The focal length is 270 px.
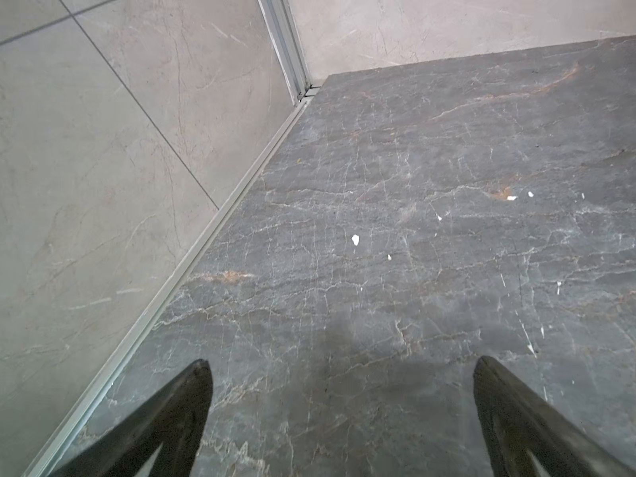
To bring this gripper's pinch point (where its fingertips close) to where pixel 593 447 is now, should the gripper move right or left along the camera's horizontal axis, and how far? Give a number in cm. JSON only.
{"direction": "right", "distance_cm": 5.1}

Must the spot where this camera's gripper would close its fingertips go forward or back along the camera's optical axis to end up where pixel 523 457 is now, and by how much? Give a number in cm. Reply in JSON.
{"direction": "back", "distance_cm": 2.2}

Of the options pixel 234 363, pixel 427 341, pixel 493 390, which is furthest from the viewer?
pixel 234 363

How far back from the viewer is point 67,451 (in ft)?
0.656

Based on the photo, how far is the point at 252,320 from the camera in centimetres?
21.1

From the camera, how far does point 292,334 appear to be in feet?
0.635

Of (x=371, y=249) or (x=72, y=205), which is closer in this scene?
(x=371, y=249)

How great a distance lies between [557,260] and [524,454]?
13.8 cm

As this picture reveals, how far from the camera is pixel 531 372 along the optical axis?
0.443 ft

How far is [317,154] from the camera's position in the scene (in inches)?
12.69

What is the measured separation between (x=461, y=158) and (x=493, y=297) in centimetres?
13.7

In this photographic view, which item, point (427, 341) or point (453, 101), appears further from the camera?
point (453, 101)

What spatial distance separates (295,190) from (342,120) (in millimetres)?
129

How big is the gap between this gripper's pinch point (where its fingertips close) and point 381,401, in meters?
0.073

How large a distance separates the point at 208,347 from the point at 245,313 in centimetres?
3.3

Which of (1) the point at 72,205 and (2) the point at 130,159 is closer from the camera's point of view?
(1) the point at 72,205

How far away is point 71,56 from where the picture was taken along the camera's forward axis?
9.58 inches

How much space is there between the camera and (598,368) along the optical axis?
0.414ft

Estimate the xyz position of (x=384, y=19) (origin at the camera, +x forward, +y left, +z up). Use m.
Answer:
(0.388, -0.102, 0.314)

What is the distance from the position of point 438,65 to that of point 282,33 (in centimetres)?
26.4

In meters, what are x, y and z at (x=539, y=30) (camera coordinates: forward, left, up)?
(0.320, -0.298, 0.262)

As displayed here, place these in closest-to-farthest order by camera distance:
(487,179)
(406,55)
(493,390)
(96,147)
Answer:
(493,390), (487,179), (96,147), (406,55)

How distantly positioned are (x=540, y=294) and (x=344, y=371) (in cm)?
12.9

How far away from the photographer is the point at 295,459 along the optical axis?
150 mm

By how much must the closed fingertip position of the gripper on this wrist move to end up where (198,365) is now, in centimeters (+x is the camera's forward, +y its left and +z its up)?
(0.1, 4.8, 0.6)

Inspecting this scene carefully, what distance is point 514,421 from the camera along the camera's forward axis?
0.235ft

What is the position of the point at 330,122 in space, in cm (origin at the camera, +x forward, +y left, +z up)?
(35.6, -1.9, 14.7)
